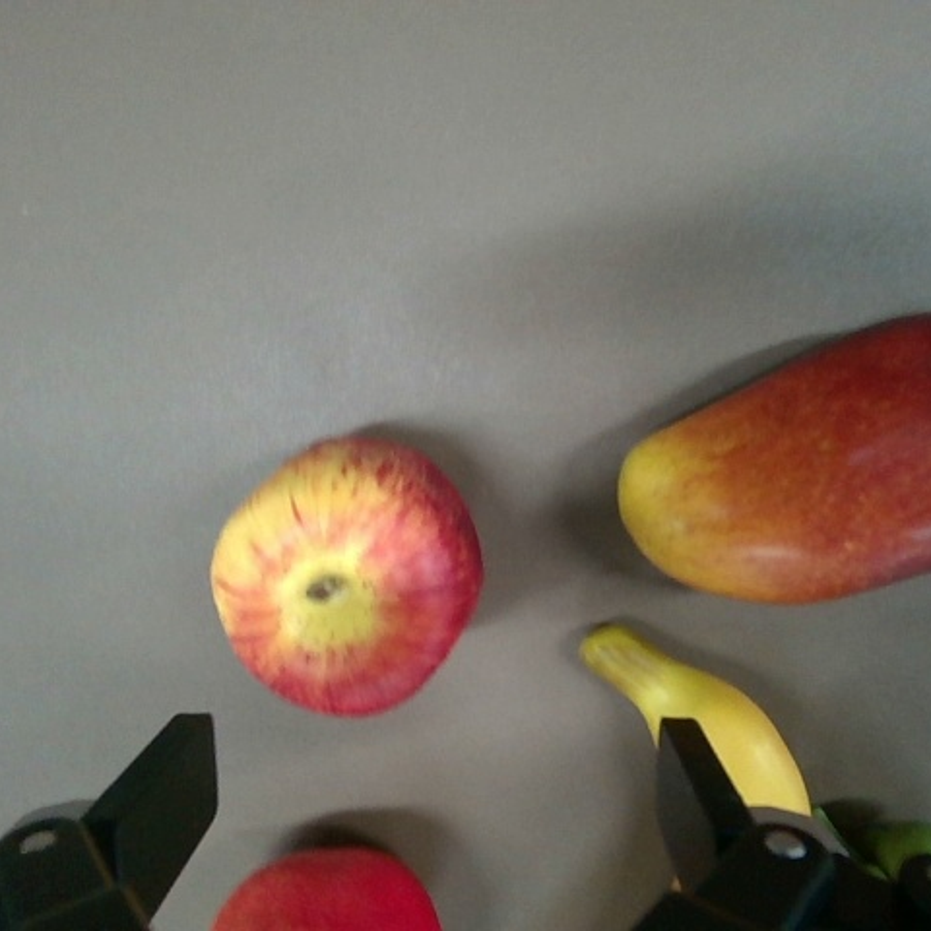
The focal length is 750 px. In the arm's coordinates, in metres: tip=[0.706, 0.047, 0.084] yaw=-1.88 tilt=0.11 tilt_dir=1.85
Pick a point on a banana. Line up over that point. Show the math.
Banana: pixel (664, 687)
Spot straight below the gripper: (475, 621)
Offset right in the image ≈ 0.059 m
Offset up in the image ≈ -0.014 m
Image right, in the arm's axes = (cos(yaw), sin(yaw)) = (cos(-1.88), sin(-1.88)) = (-0.304, -0.953)
Image up, in the arm's axes = (-sin(yaw), cos(yaw)) = (0.953, -0.304)
Move = offset right × image right + offset up × image up = 0.059 × (-0.304, -0.953) + (-0.014) × (0.953, -0.304) = (-0.031, -0.052) m
Target = tip + move = (0.706, 0.047) + (-0.031, -0.052) = (0.675, -0.005) m
Distance to move = √((-0.031)² + (-0.052)²) = 0.061 m
Lined up before moving (within 0.02 m)? 0.061 ≥ 0.02, so no
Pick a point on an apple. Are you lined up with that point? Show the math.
Apple: pixel (346, 571)
Spot straight below the gripper: (475, 621)
Offset right in the image ≈ -0.026 m
Offset up in the image ≈ 0.035 m
Image right, in the arm's axes = (cos(yaw), sin(yaw)) = (cos(-1.88), sin(-1.88)) = (-0.304, -0.953)
Image up, in the arm's axes = (-sin(yaw), cos(yaw)) = (0.953, -0.304)
Move = offset right × image right + offset up × image up = -0.026 × (-0.304, -0.953) + 0.035 × (0.953, -0.304) = (0.041, 0.014) m
Target = tip + move = (0.706, 0.047) + (0.041, 0.014) = (0.747, 0.061) m
Distance to move = √(0.041² + 0.014²) = 0.043 m
Lined up (within 0.02 m)? 0.043 ≥ 0.02, so no
